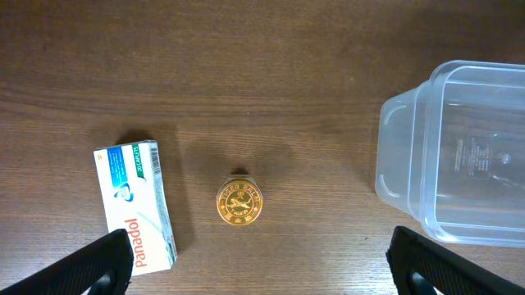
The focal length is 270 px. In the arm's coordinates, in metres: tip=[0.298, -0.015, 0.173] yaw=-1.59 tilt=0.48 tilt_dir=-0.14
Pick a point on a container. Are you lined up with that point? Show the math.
Container: pixel (451, 170)
Spot straight below the gripper: (253, 190)
Offset right in the image ≈ 0.222 m
Offset up in the image ≈ 0.013 m
Image right, in the arm's axes = (cos(yaw), sin(yaw)) = (cos(-1.59), sin(-1.59)) = (-0.019, -1.000)
Image up, in the arm's axes = (-sin(yaw), cos(yaw)) = (1.000, -0.019)
Move = offset right · image right + offset up · image up = 0.222 · (-0.019, -1.000) + 0.013 · (1.000, -0.019) = (0.009, -0.222) m
Target = tip + move = (0.298, -0.015) + (0.009, -0.222) = (0.307, -0.237) m
Length of the move = √(0.009² + (-0.222)²) = 0.222 m
Lined up (within 0.02 m)? 0.222 ≥ 0.02, so no
